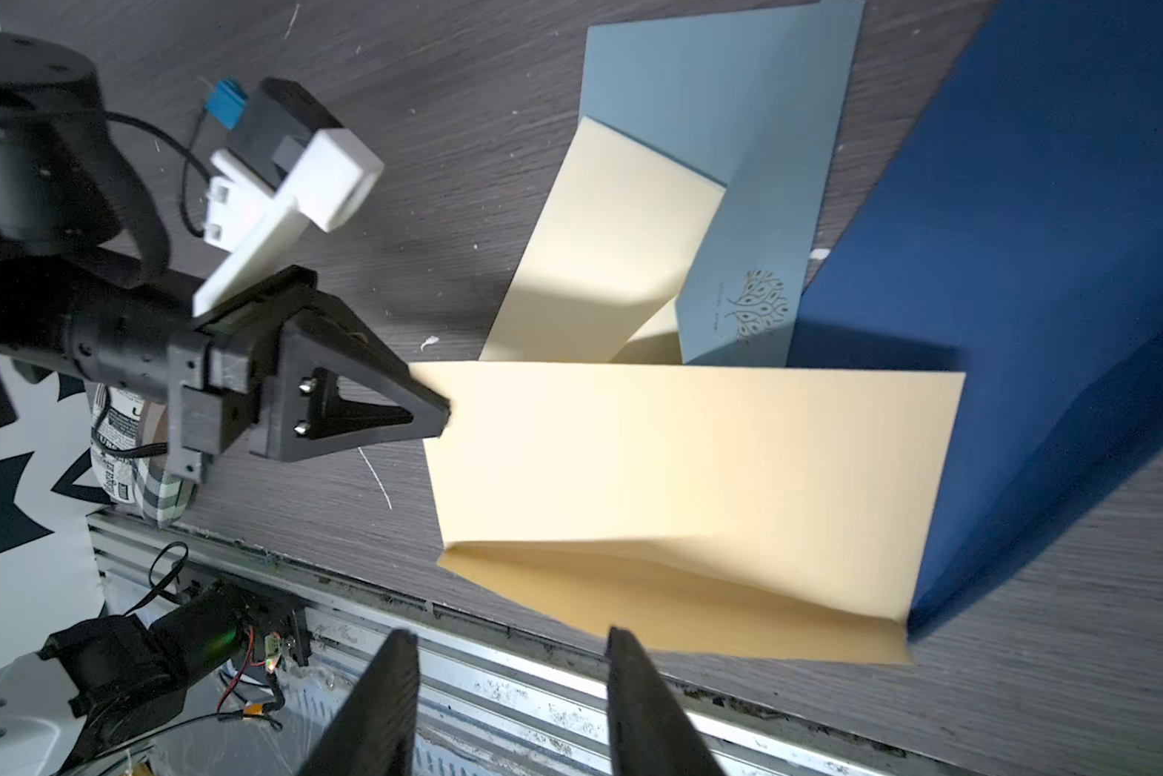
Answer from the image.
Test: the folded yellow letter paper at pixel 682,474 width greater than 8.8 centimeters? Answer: yes
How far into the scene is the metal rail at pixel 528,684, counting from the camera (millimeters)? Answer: 324 millimeters
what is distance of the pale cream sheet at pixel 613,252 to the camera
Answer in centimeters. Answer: 24.3 centimeters
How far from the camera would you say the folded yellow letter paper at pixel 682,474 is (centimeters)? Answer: 21.3 centimeters
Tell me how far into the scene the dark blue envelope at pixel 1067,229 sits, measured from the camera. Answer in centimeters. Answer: 16.6 centimeters
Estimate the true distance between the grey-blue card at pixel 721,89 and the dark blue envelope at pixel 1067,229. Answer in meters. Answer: 0.126 meters
